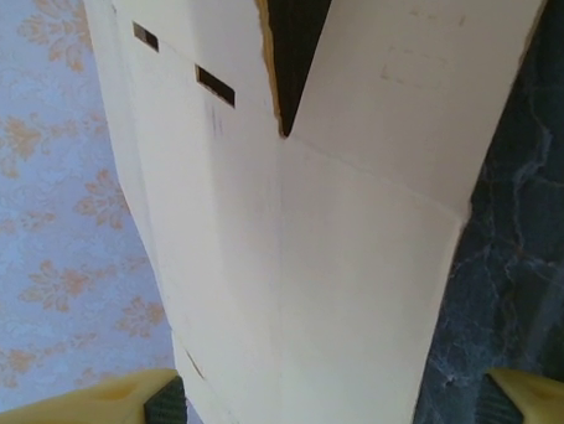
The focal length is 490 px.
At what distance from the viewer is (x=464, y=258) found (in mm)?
98

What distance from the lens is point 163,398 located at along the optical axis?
0.084 meters

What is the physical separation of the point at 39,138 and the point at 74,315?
179mm

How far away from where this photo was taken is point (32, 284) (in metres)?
0.434

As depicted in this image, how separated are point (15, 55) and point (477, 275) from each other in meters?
0.348

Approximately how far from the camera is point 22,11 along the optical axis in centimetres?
32.9

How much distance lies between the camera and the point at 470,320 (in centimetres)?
10.2

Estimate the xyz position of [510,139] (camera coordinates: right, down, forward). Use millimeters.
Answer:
(39, -12, 79)

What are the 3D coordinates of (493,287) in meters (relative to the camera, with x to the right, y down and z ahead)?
(0.042, 0.015, 0.093)

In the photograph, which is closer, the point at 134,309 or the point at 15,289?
the point at 15,289

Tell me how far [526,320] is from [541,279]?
1.0 cm

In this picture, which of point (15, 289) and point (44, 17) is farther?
point (15, 289)

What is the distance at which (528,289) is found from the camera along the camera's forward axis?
85 mm

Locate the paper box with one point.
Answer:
(299, 223)

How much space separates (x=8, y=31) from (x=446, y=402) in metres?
0.348

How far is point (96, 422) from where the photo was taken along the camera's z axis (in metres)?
0.072

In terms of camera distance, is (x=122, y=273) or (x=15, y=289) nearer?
(x=15, y=289)

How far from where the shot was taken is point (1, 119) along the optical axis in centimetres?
35.7
